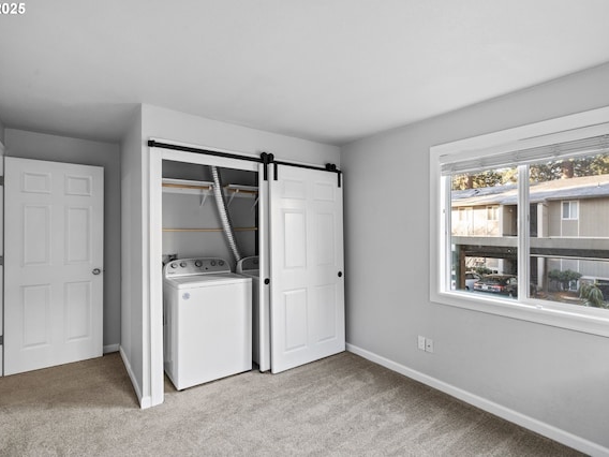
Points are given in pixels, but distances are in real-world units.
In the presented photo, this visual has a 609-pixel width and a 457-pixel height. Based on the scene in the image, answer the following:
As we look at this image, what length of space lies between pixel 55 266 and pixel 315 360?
2795 mm

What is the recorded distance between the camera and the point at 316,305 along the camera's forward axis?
363cm

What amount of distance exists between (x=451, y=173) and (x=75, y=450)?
3281 millimetres

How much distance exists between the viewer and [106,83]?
2342mm

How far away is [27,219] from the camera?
11.4 ft

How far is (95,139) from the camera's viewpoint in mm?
3875

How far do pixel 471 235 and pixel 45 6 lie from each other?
119 inches

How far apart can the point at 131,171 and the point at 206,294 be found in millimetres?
1310

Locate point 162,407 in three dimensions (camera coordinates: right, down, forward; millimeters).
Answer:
(-1077, 1361, 2697)

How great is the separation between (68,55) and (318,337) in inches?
120

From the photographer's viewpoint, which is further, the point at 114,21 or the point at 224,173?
the point at 224,173

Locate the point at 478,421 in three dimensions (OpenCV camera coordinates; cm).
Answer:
(123, 136, 240)

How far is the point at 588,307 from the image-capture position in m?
2.14

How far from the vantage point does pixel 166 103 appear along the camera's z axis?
2706mm

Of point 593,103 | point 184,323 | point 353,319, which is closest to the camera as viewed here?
point 593,103

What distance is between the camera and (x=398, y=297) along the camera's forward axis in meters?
3.28

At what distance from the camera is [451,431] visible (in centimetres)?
229

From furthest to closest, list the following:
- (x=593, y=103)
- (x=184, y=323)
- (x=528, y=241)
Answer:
(x=184, y=323) > (x=528, y=241) > (x=593, y=103)

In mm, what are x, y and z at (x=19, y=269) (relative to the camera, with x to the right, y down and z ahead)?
(-2716, 395, 3450)

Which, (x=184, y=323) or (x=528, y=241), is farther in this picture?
(x=184, y=323)

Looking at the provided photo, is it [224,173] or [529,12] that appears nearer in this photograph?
[529,12]

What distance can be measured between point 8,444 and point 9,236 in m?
1.94

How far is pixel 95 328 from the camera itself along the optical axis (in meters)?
3.80
